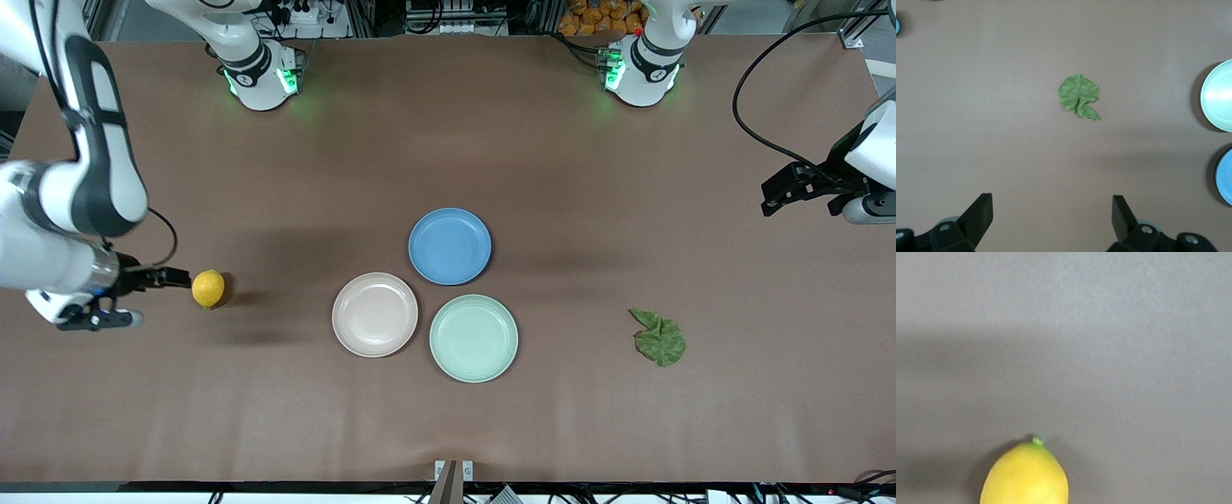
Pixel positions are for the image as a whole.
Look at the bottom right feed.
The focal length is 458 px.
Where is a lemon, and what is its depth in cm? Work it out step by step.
Pixel: (1026, 503)
Edges: (980, 500), (1067, 500)
Size in the image = 1067 - 980 = 87 px
Actual size: about 5.6 cm
Distance = focal length * actual size / size in the image = 458 * 5.6 / 87 = 29.5 cm
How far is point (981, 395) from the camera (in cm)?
32.6
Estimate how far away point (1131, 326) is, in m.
0.31
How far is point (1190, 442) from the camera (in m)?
0.33
